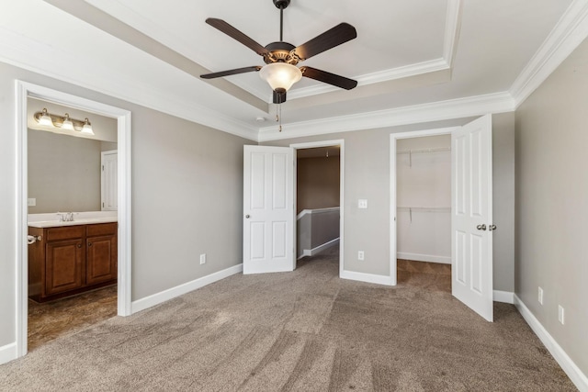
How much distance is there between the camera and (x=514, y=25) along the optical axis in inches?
73.8

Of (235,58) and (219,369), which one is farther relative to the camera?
(235,58)

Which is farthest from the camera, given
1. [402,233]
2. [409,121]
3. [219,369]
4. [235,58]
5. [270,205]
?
[402,233]

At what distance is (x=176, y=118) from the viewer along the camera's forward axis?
3209 mm

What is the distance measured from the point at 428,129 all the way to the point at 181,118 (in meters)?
3.04

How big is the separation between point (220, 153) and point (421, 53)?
8.78 feet

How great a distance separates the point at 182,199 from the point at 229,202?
0.85m

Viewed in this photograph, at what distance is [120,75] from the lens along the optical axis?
8.45 ft

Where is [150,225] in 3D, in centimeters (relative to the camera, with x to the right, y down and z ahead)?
(-153, 31, 294)

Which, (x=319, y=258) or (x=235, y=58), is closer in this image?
(x=235, y=58)

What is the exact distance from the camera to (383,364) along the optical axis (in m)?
1.95

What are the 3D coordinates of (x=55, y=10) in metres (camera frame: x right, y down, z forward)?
(-1.46, -1.14, 1.69)

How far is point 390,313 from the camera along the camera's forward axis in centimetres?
277

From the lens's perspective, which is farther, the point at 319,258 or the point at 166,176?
the point at 319,258

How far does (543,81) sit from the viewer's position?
2.31 metres

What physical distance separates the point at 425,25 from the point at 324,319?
2.65 metres

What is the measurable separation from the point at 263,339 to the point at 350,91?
8.80ft

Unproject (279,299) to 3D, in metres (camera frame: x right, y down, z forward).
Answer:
(-0.16, 1.18, 3.15)

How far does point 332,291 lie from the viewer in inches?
134

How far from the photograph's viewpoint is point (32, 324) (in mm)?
2555

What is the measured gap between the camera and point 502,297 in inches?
122

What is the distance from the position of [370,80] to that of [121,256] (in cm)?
315

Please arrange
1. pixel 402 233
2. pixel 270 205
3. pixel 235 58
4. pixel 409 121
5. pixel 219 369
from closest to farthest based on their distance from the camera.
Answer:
1. pixel 219 369
2. pixel 235 58
3. pixel 409 121
4. pixel 270 205
5. pixel 402 233
